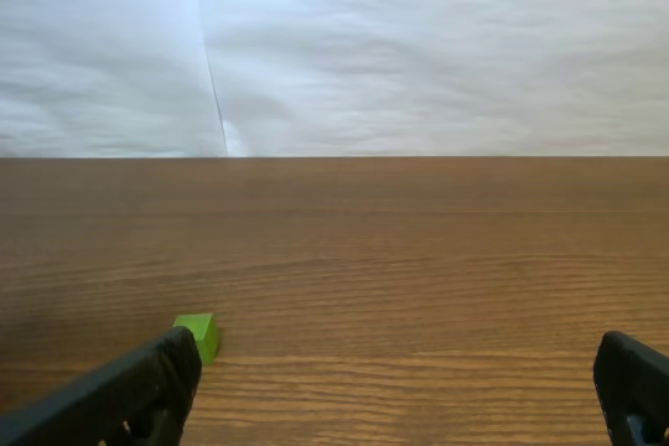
**Where's the small green cube relative to the claw, left or right?**
Left

**Project the fingertip-to-small green cube vector onto the approach axis: how long is it?**
155 mm

